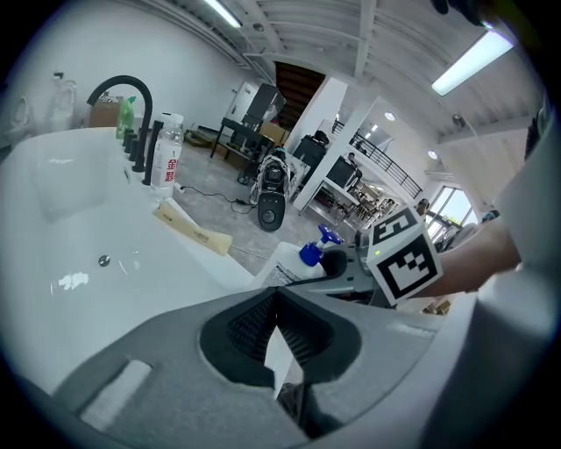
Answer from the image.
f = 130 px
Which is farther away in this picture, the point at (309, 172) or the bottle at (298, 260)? the point at (309, 172)
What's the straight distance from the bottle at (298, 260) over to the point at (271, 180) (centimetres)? 139.6 centimetres
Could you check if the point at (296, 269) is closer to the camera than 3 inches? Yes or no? no
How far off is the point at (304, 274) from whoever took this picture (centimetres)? 17.7 centimetres
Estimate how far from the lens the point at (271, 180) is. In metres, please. 1.468 metres
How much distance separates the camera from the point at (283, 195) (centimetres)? 145.9 centimetres
